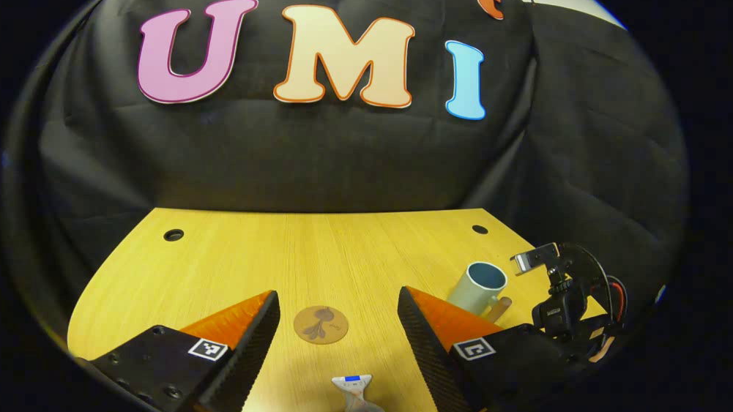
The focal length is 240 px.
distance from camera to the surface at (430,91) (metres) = 0.54
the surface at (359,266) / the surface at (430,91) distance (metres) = 0.52
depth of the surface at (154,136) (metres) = 0.35
